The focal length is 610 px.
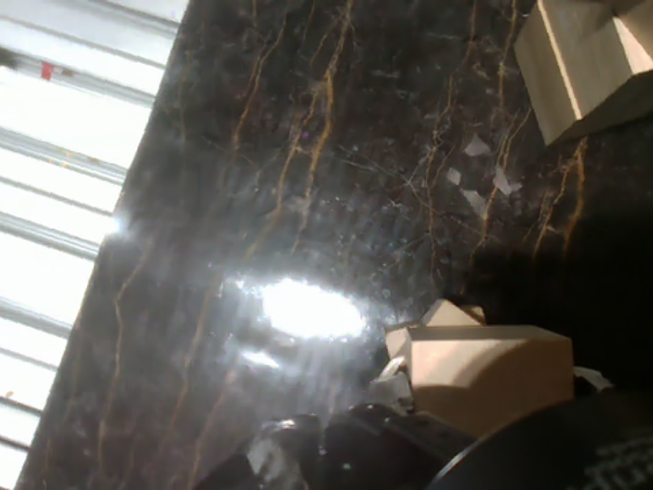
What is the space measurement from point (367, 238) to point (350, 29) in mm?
121

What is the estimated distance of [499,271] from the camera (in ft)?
1.095

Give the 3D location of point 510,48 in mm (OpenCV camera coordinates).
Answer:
(105, -112, 345)

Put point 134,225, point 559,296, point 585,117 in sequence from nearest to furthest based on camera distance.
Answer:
point 585,117, point 559,296, point 134,225

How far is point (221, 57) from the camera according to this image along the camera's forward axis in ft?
1.177

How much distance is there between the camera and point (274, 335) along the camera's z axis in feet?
1.119

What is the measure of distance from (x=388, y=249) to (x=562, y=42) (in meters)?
0.136

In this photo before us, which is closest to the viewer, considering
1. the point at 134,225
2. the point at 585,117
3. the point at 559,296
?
the point at 585,117

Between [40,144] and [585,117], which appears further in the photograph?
[40,144]

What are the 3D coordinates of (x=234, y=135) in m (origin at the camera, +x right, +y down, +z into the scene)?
(-0.052, -0.062, 0.354)

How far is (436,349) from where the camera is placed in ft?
0.604

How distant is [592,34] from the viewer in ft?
0.807

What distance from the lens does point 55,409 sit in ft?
1.142

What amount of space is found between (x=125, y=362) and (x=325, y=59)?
0.202 metres

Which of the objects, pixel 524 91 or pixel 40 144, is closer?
pixel 524 91

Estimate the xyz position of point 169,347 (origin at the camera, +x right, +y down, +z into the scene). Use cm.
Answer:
(-8.6, 5.6, 34.5)

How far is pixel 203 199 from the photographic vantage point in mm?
352

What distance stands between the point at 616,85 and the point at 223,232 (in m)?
0.212

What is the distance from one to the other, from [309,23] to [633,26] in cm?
18.8

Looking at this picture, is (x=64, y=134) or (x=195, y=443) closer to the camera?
(x=195, y=443)

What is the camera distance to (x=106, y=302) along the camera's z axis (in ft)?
1.152

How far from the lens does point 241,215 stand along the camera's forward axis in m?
0.349

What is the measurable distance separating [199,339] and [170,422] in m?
0.047
